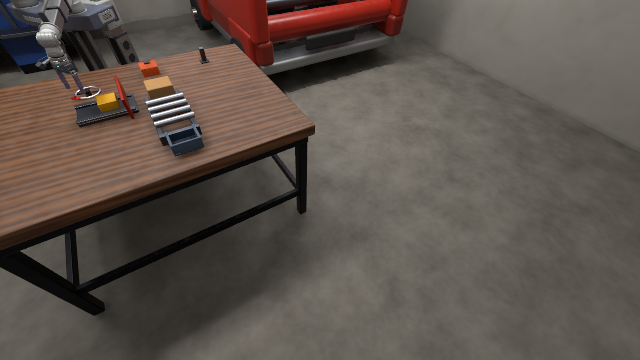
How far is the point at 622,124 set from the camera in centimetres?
286.9

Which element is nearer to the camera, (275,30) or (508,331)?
(508,331)

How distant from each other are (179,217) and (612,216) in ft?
11.385

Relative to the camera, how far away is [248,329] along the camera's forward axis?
1.592m

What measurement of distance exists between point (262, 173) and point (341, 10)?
6.736 feet

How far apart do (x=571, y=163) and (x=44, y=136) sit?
4.028 meters

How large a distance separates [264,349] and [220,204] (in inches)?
43.03

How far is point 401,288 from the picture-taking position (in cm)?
179.0

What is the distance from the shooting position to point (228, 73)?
72.69 inches

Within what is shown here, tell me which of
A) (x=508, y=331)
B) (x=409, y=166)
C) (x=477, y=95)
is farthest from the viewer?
(x=477, y=95)

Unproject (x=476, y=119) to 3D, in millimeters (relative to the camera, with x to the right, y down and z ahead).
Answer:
(1762, -681, 3098)

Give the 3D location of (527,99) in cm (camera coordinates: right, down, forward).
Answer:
(259.2, -100.5, 343.6)

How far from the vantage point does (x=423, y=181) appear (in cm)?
242.9

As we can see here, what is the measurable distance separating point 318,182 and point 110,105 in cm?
148.4

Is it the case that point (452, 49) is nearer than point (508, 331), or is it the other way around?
point (508, 331)

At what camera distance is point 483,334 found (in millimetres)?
1630

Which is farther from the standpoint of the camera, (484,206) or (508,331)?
(484,206)

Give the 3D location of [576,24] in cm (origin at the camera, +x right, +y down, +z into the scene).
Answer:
(268.2, -162.6, 287.6)

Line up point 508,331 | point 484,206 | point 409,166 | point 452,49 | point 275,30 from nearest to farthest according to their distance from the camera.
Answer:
point 508,331 → point 484,206 → point 409,166 → point 275,30 → point 452,49

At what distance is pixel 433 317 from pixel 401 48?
393.0 centimetres

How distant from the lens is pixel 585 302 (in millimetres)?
1783

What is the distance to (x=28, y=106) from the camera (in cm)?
151.0

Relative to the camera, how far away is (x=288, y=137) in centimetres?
146.7
